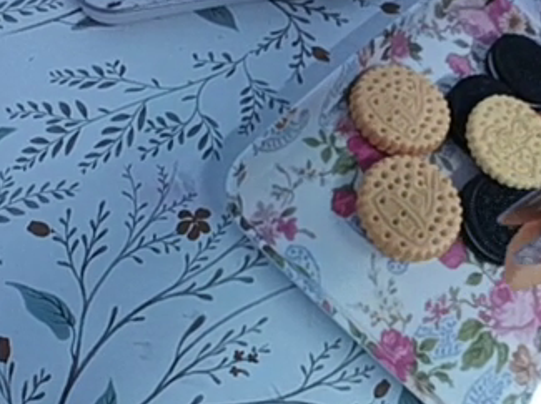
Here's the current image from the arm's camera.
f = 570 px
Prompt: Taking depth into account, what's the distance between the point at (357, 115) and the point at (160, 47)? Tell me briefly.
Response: 9.7 centimeters

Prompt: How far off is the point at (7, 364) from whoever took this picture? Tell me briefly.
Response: 19.6 centimeters.

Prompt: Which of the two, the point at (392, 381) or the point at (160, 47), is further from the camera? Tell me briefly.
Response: That would be the point at (160, 47).

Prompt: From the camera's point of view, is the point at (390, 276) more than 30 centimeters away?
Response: No.

